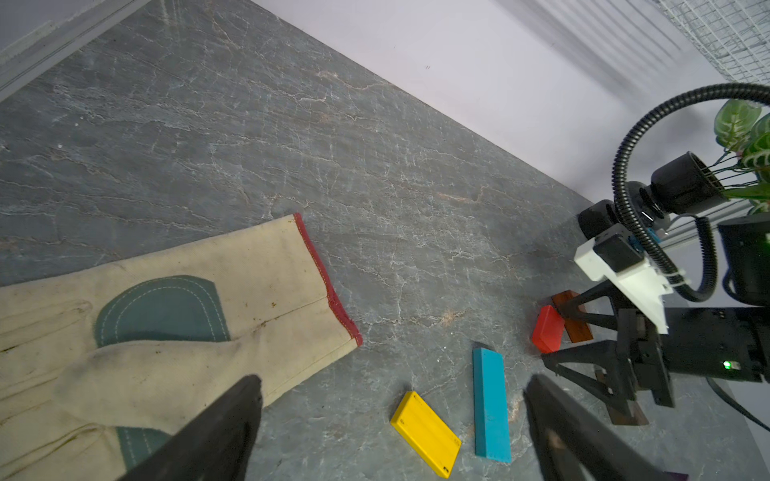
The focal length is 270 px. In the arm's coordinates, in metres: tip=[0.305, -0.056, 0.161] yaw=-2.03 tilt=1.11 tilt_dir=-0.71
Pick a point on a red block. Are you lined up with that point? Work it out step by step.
Red block: pixel (549, 328)
Spot straight below the gripper: (299, 409)
Gap right in the picture ≈ 0.282 m
Gap up in the picture ≈ 0.086 m
Picture right, in the arm's axes = (cos(yaw), sin(yaw)) = (cos(-2.03), sin(-2.03)) = (-0.443, -0.896)
Picture up, in the arm's axes = (-sin(yaw), cos(yaw)) = (0.896, -0.443)
Move = gap right × picture right + gap up × picture up = 0.282 × (-0.443, -0.896) + 0.086 × (0.896, -0.443) = (-0.048, -0.291) m
New position = tip + move = (0.305, -0.056) + (-0.048, -0.291) = (0.257, -0.347) m
Distance to move = √((-0.048)² + (-0.291)²) = 0.295 m
Lined up (within 0.02 m)? 0.295 ≥ 0.02, so no
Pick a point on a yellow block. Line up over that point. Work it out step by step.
Yellow block: pixel (415, 421)
Spot straight below the gripper: (299, 409)
Gap right in the picture ≈ 0.093 m
Gap up in the picture ≈ -0.006 m
Picture right, in the arm's axes = (cos(yaw), sin(yaw)) = (cos(-2.03), sin(-2.03)) = (-0.443, -0.896)
Picture up, in the arm's axes = (-sin(yaw), cos(yaw)) = (0.896, -0.443)
Move = gap right × picture right + gap up × picture up = 0.093 × (-0.443, -0.896) + (-0.006) × (0.896, -0.443) = (-0.047, -0.081) m
New position = tip + move = (0.305, -0.056) + (-0.047, -0.081) = (0.258, -0.137) m
Distance to move = √((-0.047)² + (-0.081)²) = 0.094 m
Already lined up (within 0.02 m)? 0.094 ≥ 0.02, so no
